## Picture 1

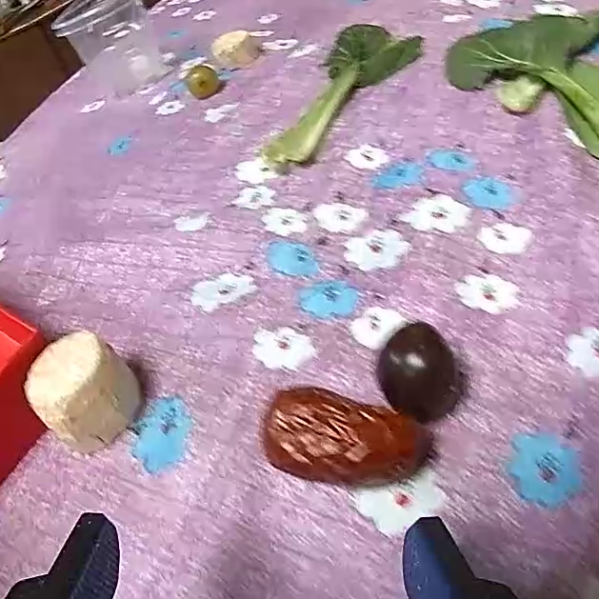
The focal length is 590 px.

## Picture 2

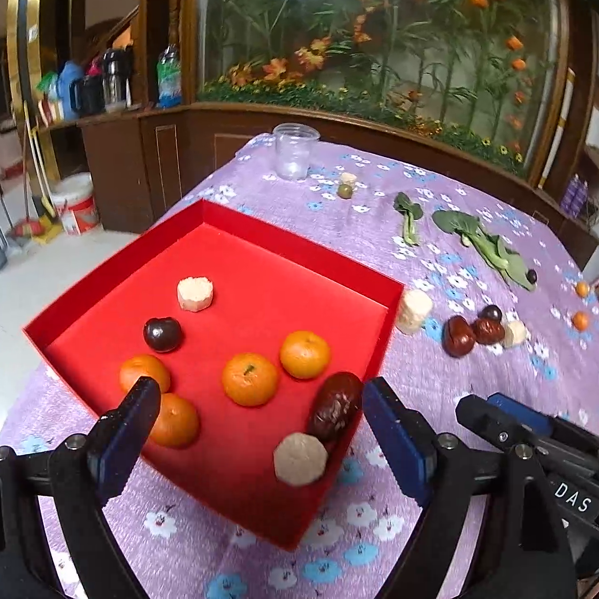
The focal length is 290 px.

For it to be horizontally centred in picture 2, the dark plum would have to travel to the right.
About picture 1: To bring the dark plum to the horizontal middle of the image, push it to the left.
